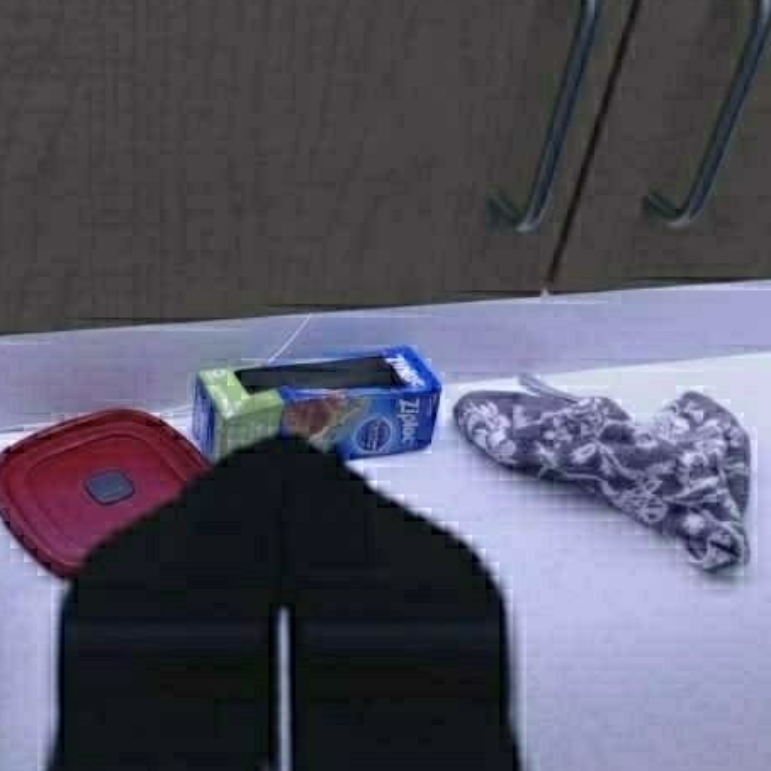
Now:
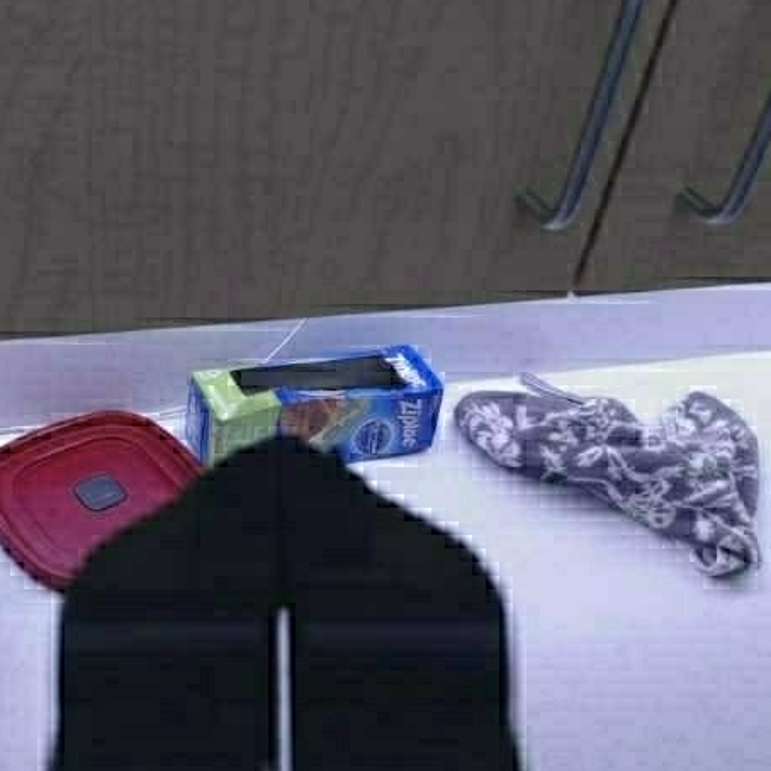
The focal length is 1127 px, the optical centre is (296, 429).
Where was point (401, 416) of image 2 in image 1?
[400, 415]
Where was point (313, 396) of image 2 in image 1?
[314, 395]
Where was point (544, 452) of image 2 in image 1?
[539, 450]
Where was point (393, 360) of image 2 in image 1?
[393, 361]
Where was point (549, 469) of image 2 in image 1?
[544, 466]
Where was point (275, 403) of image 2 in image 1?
[278, 402]
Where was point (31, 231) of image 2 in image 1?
[35, 233]
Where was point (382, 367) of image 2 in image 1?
[383, 367]
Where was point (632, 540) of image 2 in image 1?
[625, 535]
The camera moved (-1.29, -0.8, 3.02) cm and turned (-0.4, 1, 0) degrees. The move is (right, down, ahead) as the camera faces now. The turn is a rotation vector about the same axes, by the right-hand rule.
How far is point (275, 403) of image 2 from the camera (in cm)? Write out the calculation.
Same point in image 1: (278, 402)
Lens distortion: small
Without the rotation = (278, 402) rotated by (0.4, -1, 0) degrees = (258, 394)
Parallax in x = 258 − 275 = -17 px
Pixels from centre = 258 − 296 = -38 px
Depth = (focal length × move right − pixels from centre × move ahead) / parallax = (1127 × (-1.29) − (-38) × 3.02) / (-17) = (-1453.83 − (-114.76)) / (-17) = -1339.07 / (-17) = 78.8 cm
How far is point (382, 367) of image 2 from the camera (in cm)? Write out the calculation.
Same point in image 1: (383, 367)
Lens distortion: small
Without the rotation = (383, 367) rotated by (0.4, -1, 0) degrees = (363, 359)
Parallax in x = 363 − 382 = -19 px
Pixels from centre = 363 − 296 = 67 px
Depth = (focal length × move right − pixels from centre × move ahead) / parallax = (1127 × (-1.29) − 67 × 3.02) / (-19) = (-1453.83 − 202.34) / (-19) = -1656.17 / (-19) = 87.2 cm
